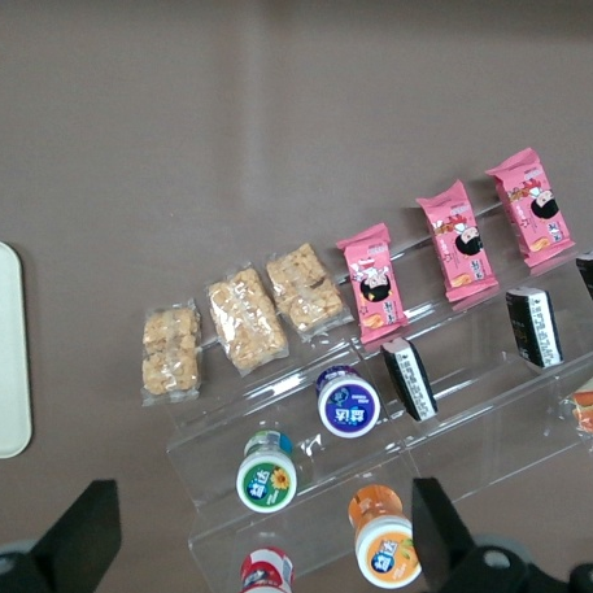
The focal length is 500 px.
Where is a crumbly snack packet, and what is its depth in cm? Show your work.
Pixel: (240, 318)
Edge pixels: (225, 280), (265, 363)
Size in pixels = sqrt((265 - 225)**2 + (363 - 280)**2) = 92 px
Actual size ~ 10.8 cm
Distance = focal length * actual size / size in pixels = 500 * 10.8 / 92 = 58.7 cm
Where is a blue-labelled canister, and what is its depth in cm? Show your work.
Pixel: (348, 401)
Edge pixels: (323, 424), (366, 381)
Size in pixels = sqrt((366 - 323)**2 + (424 - 381)**2) = 61 px
Actual size ~ 5.5 cm
Distance = focal length * actual size / size in pixels = 500 * 5.5 / 61 = 45.1 cm
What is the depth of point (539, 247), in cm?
55.5
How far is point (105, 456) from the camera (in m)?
0.620
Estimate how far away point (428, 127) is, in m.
0.603
